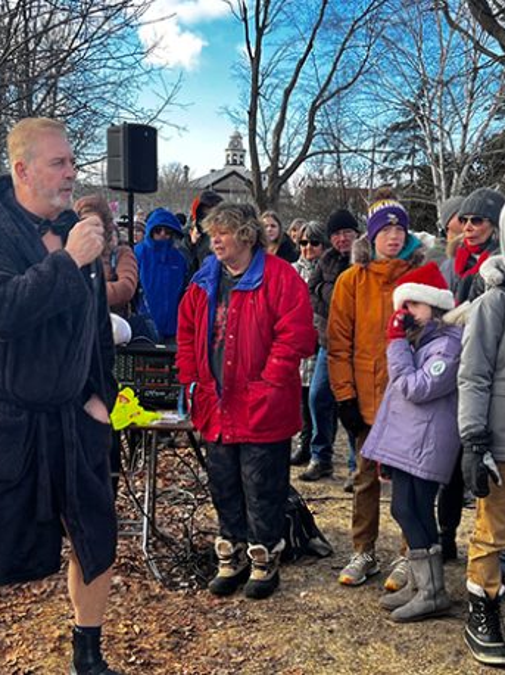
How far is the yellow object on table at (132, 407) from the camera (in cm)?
389.5
